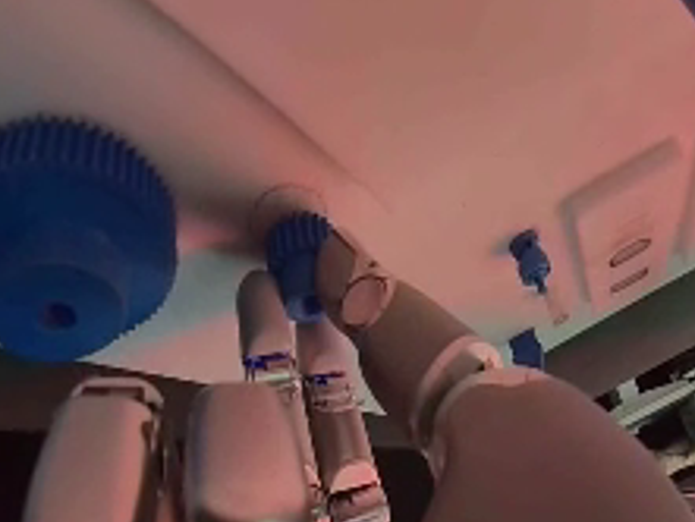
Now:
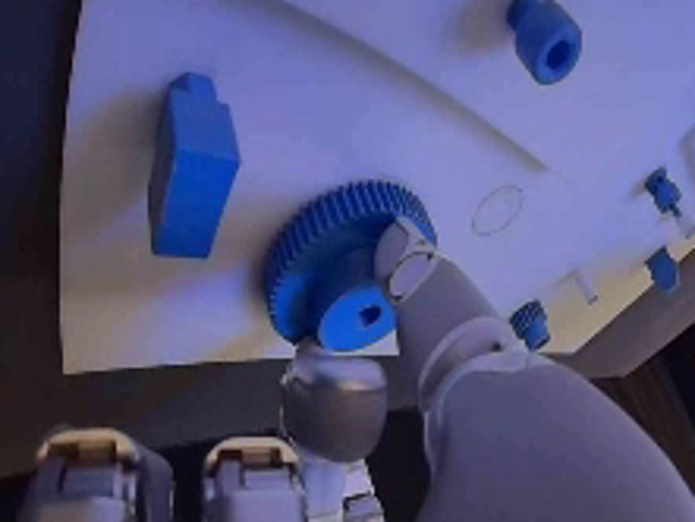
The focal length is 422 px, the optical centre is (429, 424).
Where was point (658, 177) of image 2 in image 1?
[527, 240]
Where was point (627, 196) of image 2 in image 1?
[483, 252]
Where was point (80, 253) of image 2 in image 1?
out of view
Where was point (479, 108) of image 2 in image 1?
[199, 30]
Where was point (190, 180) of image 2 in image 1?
moved
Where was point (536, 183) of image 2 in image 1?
[343, 196]
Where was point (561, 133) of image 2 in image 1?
[362, 118]
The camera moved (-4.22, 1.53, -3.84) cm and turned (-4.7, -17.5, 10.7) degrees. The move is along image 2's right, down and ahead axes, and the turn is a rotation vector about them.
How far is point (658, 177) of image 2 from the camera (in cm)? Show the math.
Match in image 1: (527, 240)
Lens distortion: too large to triangulate
Depth by eye: about 18.1 cm
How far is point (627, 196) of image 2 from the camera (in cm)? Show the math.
Match in image 1: (483, 252)
Lens distortion: too large to triangulate
Depth by eye: about 18.9 cm
